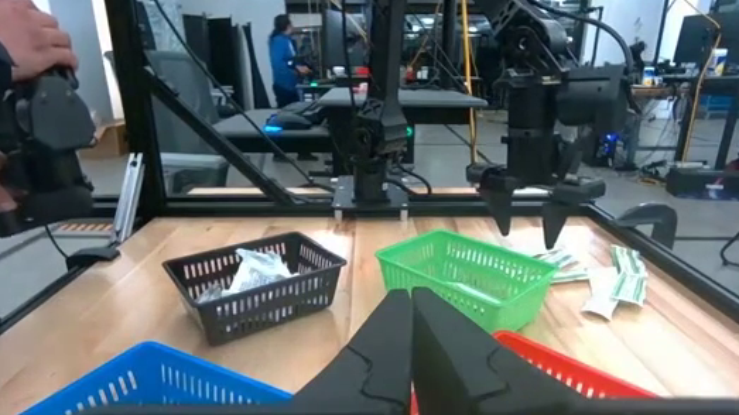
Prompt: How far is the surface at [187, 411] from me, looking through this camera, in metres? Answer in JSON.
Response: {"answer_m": 0.034}

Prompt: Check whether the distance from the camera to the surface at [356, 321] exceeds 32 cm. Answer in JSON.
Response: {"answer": true}

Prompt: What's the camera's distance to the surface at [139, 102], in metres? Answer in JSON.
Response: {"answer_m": 0.711}

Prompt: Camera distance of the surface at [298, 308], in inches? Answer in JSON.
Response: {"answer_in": 18.0}

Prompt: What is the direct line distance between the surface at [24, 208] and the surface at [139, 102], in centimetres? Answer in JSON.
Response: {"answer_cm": 38.9}

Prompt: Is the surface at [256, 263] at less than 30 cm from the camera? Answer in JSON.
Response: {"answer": false}

